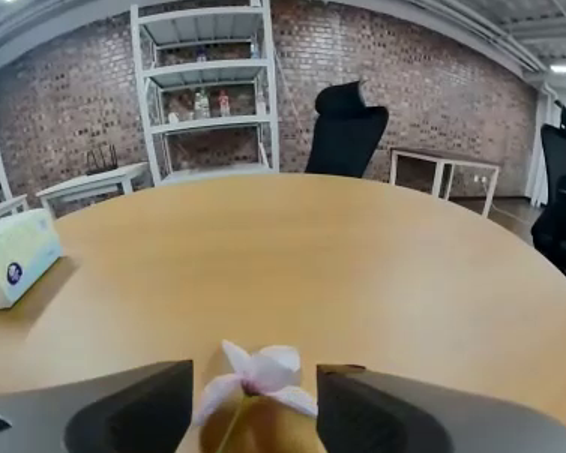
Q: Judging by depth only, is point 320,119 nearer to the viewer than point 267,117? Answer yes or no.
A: Yes.
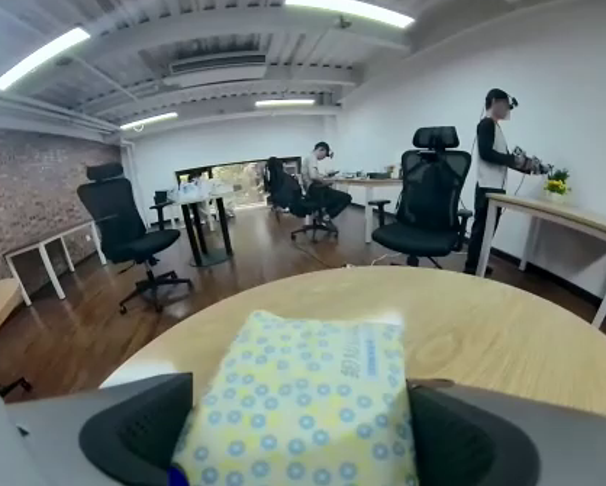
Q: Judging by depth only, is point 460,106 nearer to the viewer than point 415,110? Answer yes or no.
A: Yes.
